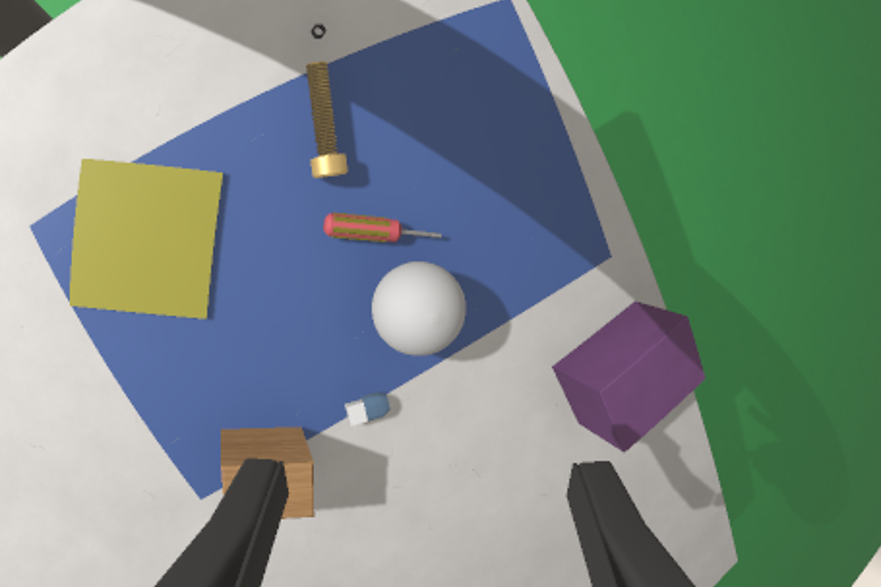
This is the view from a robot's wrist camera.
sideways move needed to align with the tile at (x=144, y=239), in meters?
0.20 left
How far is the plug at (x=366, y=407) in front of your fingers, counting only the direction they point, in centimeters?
25
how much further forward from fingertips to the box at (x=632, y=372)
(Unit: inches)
11
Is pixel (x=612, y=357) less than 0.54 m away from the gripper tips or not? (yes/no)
Yes
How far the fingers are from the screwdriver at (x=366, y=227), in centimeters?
28
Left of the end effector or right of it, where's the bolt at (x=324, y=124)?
left
